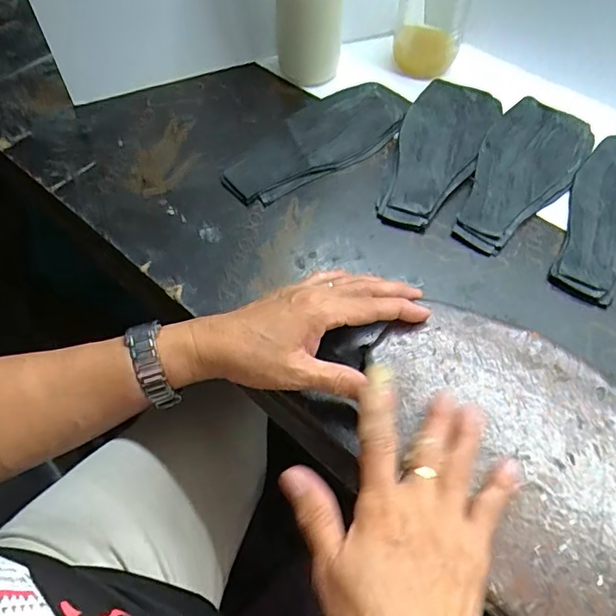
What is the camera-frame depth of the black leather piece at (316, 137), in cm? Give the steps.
Opposite edges: (224, 186), (404, 98)
True size across the line of sight: about 18.9 cm
Apparent size = sqrt((404 - 224)^2 + (186 - 98)^2) = 200 px
Focal length: about 510 px
Distance = focal length * true size / apparent size = 510 * 18.9 / 200 = 48.2 cm
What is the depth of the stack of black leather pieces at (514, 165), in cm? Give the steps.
Opposite edges: (560, 111), (477, 249)
True size across the line of sight: about 14.6 cm
Apparent size = sqrt((560 - 477)^2 + (249 - 111)^2) = 161 px
Distance = focal length * true size / apparent size = 510 * 14.6 / 161 = 46.2 cm
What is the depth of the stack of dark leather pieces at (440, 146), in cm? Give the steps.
Opposite edges: (466, 87), (399, 225)
True size across the line of sight: about 14.4 cm
Apparent size = sqrt((466 - 399)^2 + (225 - 87)^2) = 153 px
Distance = focal length * true size / apparent size = 510 * 14.4 / 153 = 48.0 cm
